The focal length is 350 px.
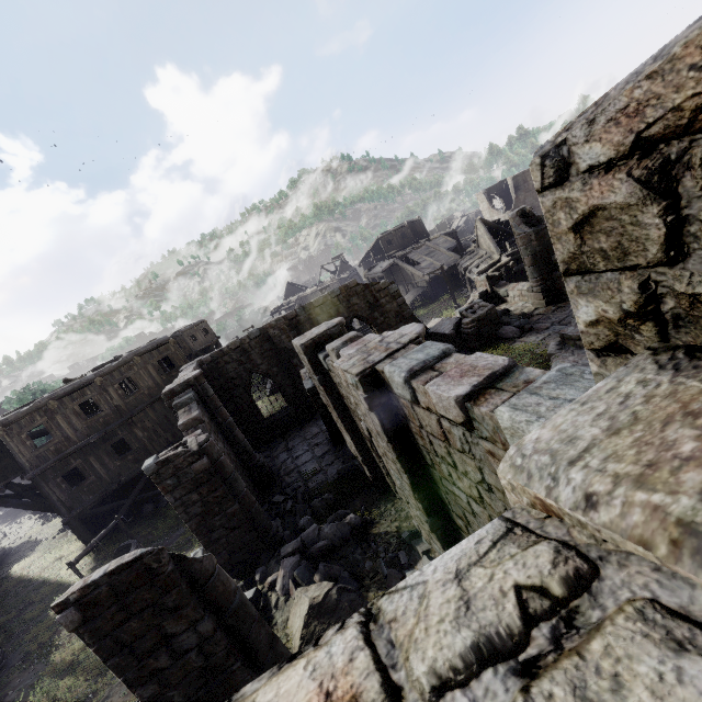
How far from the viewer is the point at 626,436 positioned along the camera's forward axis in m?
0.88

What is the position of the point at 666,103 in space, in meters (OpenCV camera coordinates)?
(0.77, -0.61, 0.86)

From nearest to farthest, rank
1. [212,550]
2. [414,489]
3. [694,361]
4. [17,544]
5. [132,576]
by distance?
[694,361] → [132,576] → [414,489] → [212,550] → [17,544]

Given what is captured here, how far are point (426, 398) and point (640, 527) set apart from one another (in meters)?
3.64

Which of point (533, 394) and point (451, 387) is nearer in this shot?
point (533, 394)

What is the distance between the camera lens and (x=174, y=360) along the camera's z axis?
22.1 m

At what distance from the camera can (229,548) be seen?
389 inches

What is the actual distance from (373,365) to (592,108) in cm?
466

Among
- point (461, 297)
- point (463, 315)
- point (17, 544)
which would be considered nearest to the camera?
point (463, 315)

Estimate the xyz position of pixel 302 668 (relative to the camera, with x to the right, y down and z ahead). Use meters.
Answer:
(-0.11, 0.71, 0.79)

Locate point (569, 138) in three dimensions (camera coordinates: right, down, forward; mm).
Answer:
(676, -656, 1085)

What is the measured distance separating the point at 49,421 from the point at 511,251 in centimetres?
3268

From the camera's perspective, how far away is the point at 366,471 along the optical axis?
1125 cm

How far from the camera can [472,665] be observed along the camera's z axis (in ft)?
2.06

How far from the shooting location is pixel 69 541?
68.6 feet

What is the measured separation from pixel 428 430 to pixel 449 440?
20.5 inches

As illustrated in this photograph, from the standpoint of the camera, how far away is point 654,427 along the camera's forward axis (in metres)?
0.87

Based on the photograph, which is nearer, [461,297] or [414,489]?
[414,489]

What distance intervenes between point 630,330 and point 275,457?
60.4ft

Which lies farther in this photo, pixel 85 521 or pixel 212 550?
pixel 85 521

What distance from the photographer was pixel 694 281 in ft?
3.28

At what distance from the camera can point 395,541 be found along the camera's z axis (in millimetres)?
8891

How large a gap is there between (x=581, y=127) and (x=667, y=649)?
124 cm
